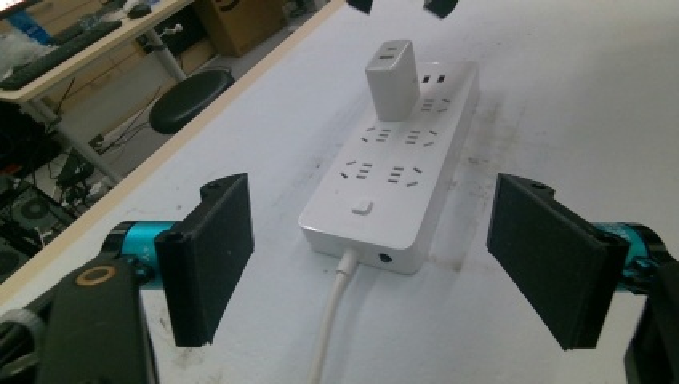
In this image, the depth of the surface at (633, 18) is roughly 0.35 m.
Of the surface at (186, 152) and the surface at (309, 175), the camera is farther from the surface at (186, 152).
The depth of the surface at (583, 162) is 0.25 m.
The depth of the surface at (92, 103) is 1.59 m.
Of the surface at (257, 300) and the surface at (164, 196), the one with the larger depth is the surface at (164, 196).
